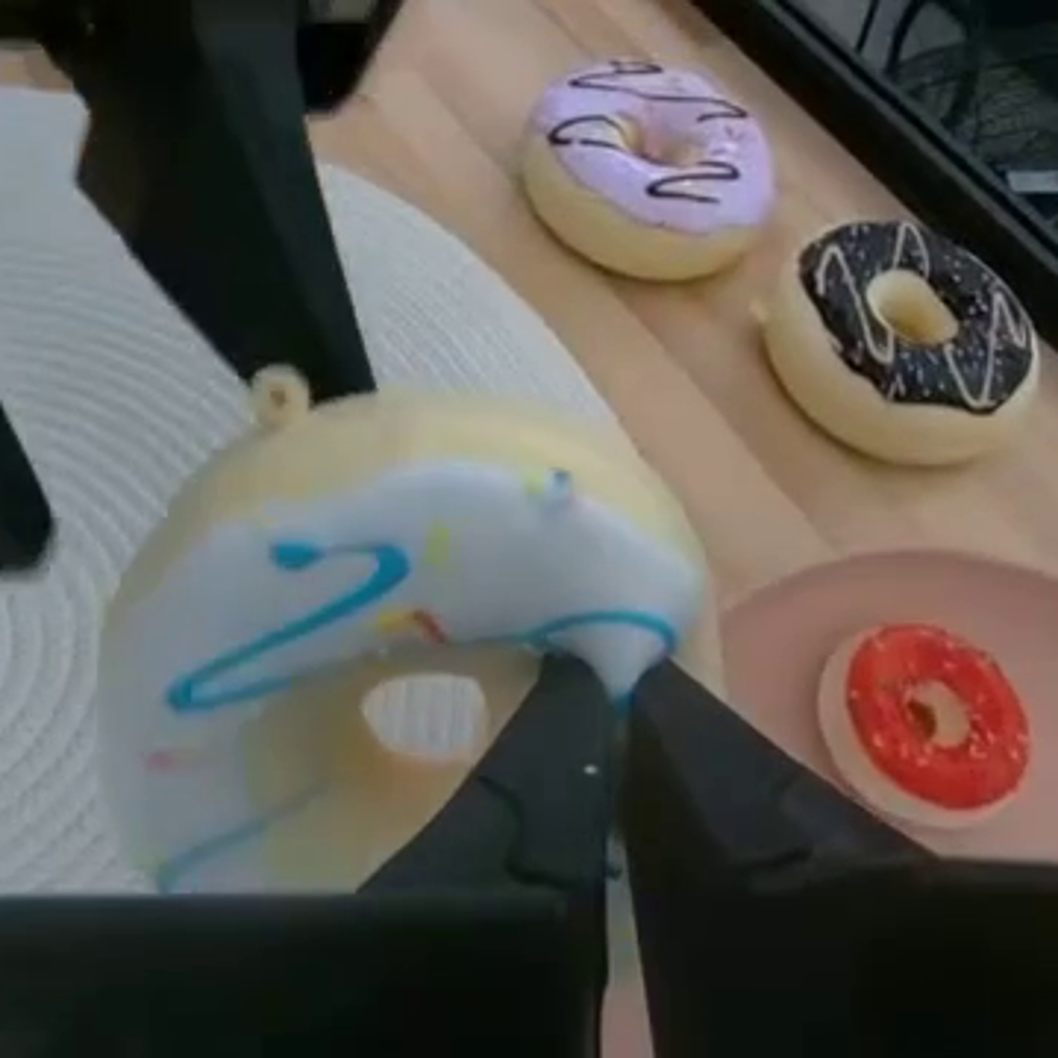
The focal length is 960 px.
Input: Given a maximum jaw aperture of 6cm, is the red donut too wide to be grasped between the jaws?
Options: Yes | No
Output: No
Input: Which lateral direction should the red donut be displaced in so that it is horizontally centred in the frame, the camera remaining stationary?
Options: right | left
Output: left
